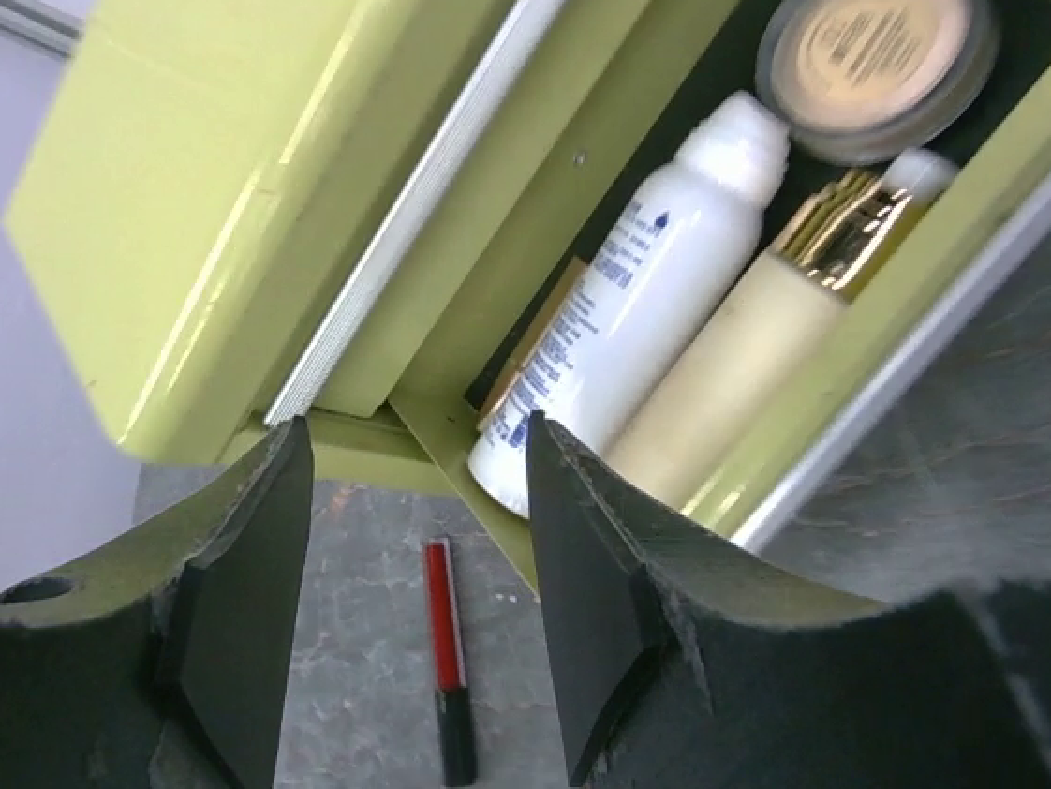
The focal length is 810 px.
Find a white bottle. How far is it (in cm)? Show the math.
Location: (677, 250)
Endpoints: (497, 499), (771, 114)
Size in the image = sqrt((771 - 497)^2 + (499 - 114)^2) = 473 px
Actual size: about 15.4 cm
Depth = focal length * actual size / size in the image = 810 * 15.4 / 473 = 26.4 cm
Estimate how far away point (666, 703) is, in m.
0.07
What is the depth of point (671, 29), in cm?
28.7
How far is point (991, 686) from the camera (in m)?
0.03
